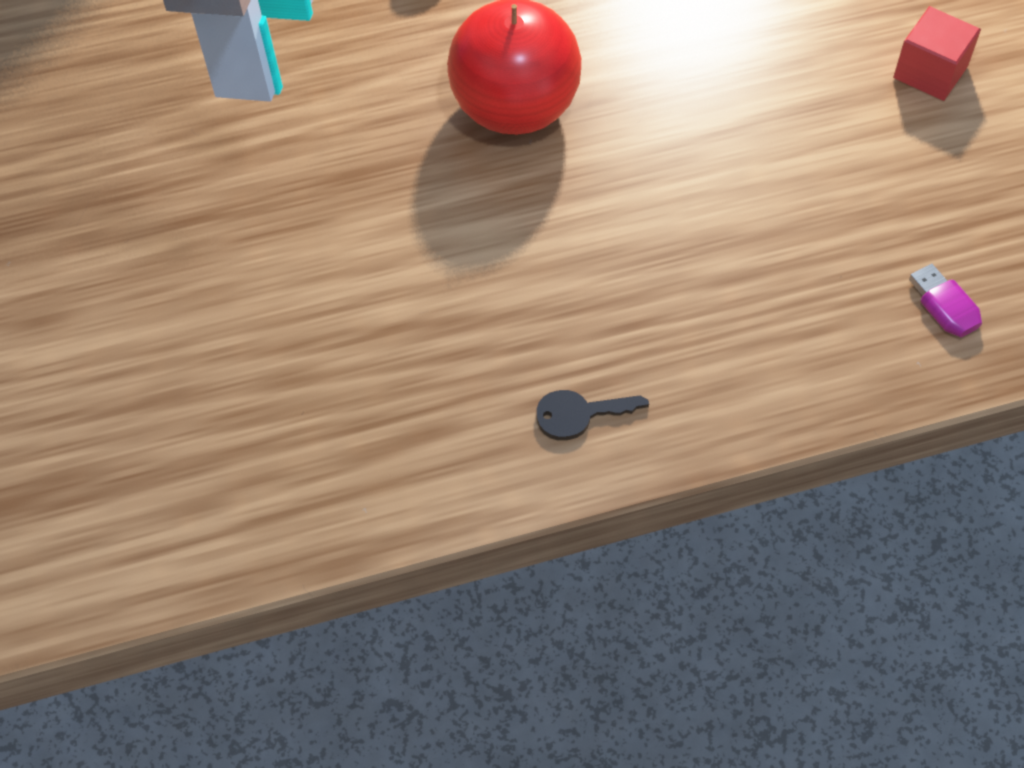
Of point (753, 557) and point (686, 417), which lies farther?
point (753, 557)

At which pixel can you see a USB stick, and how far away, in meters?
(946, 301), 0.683 meters

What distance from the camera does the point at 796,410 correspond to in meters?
0.665

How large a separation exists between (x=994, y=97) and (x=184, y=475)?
42.2cm

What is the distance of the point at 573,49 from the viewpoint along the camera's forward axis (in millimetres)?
713

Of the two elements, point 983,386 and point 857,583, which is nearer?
point 983,386

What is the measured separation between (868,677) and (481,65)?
3.462 ft

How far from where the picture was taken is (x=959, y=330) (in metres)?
0.677

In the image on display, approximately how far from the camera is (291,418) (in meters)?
0.664

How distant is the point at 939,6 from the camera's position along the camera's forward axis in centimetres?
78.5

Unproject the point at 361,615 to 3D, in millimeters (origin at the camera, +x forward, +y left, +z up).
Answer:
(1622, 156, -240)

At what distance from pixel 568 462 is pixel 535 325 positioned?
0.229 feet

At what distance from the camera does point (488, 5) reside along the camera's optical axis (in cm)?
71.6

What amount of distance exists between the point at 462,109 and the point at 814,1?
0.644 ft

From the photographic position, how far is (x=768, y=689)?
157.8 centimetres

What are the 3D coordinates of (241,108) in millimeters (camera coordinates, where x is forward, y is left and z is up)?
(753, 131, 133)

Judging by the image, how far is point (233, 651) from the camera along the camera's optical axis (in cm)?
160.2

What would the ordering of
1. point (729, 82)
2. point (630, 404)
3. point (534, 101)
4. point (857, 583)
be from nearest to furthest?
point (630, 404) < point (534, 101) < point (729, 82) < point (857, 583)
